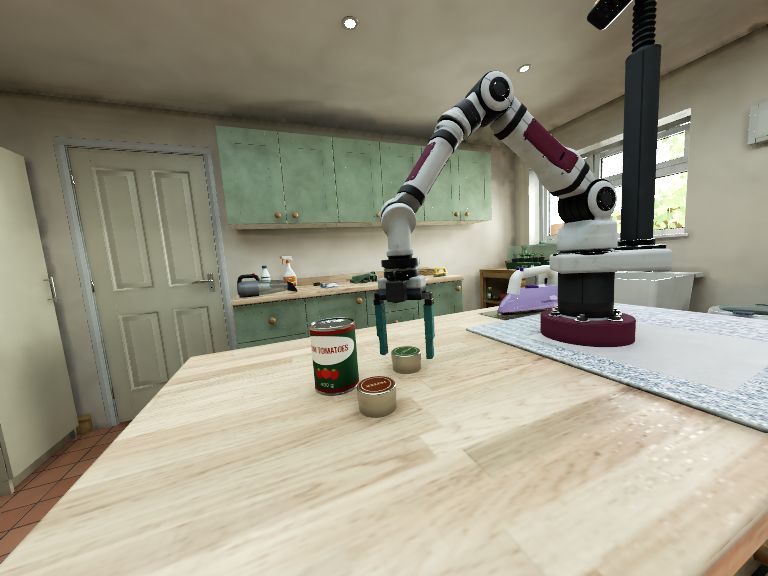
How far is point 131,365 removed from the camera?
2056 millimetres

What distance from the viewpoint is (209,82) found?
5.704ft

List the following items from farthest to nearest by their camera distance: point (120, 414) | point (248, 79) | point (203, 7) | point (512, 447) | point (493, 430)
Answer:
point (120, 414) → point (248, 79) → point (203, 7) → point (493, 430) → point (512, 447)

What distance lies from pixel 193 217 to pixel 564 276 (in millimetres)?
2491

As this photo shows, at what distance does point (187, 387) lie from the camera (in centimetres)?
49.6

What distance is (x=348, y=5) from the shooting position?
1.28 m

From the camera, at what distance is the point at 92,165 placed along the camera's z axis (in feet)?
6.16

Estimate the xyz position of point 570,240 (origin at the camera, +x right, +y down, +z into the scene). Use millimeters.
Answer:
(392, -100, 570)

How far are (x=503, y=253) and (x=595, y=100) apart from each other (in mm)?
1574

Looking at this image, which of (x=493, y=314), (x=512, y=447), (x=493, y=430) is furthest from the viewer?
(x=493, y=314)

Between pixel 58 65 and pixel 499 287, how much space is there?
3.90m

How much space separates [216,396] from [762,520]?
0.62m

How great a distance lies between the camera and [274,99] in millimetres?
1963

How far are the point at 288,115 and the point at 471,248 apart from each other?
2.21 meters

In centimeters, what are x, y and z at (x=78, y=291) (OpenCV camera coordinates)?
(-213.1, 2.4, 189.0)

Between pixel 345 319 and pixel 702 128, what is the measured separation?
2.84m

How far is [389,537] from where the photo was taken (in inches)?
8.13

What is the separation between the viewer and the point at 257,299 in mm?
1771

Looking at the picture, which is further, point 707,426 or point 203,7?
point 203,7

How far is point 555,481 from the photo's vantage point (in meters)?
0.25

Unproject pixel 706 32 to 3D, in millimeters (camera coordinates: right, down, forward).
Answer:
(1902, -1507, 1599)

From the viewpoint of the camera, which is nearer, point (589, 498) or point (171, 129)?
point (589, 498)

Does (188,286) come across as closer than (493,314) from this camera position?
No
